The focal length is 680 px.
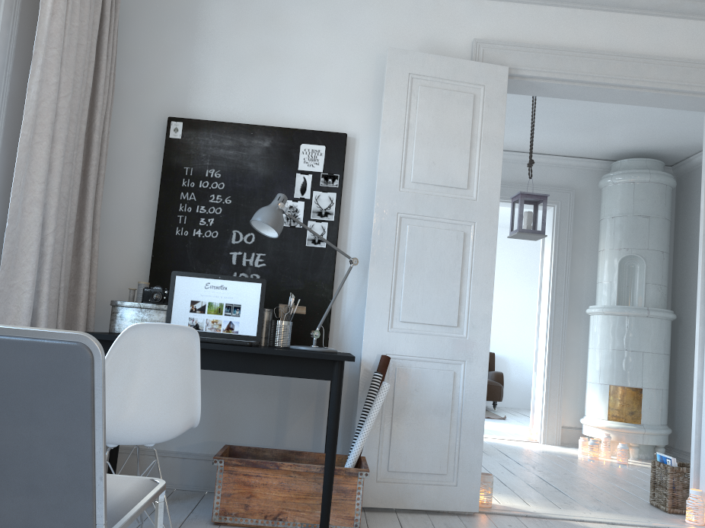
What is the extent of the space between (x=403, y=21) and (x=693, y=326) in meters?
4.25

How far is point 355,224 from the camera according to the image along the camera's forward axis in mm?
3588

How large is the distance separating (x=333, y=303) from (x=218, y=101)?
1.25 m

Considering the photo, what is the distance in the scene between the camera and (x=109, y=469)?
10.5ft

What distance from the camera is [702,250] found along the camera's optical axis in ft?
12.9

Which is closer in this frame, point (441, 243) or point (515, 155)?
point (441, 243)

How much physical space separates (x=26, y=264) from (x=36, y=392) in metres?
1.78

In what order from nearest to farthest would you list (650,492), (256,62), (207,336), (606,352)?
(207,336) < (256,62) < (650,492) < (606,352)

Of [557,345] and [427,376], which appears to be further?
[557,345]

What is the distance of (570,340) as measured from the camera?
661cm

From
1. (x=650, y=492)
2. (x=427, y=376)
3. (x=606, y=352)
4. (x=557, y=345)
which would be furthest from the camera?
(x=557, y=345)

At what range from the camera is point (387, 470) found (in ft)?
10.9

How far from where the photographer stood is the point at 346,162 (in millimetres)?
3623

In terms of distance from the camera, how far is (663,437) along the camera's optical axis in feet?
19.6

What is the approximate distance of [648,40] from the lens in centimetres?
376

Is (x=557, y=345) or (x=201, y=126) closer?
(x=201, y=126)

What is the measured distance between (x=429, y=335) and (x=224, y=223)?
1.20 m

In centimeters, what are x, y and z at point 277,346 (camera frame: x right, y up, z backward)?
(-36, -39, -319)

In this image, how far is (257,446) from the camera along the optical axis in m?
3.44

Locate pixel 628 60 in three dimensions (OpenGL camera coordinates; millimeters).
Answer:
(1497, 1105, -3704)

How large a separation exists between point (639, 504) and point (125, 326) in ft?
10.3

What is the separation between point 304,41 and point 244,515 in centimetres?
244

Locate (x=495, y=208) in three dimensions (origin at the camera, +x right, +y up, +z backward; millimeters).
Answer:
(746, 292, -3546)
